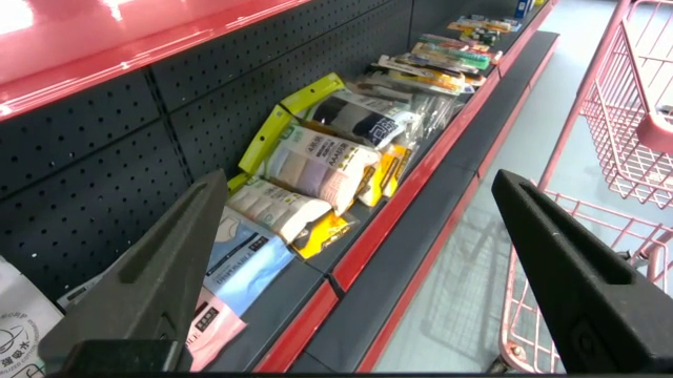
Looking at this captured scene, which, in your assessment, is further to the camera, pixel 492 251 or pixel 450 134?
pixel 492 251

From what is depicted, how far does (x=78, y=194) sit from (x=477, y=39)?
3.978 feet

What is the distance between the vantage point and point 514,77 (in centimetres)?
171.6

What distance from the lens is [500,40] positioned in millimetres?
1164

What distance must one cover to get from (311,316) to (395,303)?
0.472 metres

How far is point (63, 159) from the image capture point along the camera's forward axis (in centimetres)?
44.6

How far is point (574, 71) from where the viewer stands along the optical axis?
7.104 ft

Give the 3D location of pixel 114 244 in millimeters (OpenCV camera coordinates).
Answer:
(-344, 76, 538)

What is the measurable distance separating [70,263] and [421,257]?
2.645 ft

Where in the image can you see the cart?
(631, 125)

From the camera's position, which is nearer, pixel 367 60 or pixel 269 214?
pixel 269 214

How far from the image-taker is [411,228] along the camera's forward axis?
3.511ft

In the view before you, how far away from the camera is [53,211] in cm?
45.3

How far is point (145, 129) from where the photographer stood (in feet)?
1.714

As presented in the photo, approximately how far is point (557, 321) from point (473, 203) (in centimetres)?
132.4

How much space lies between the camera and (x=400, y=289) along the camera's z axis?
932mm

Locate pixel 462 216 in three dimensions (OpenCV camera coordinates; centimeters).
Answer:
(46.6, 8.1, 127.7)

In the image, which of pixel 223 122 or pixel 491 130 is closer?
pixel 223 122
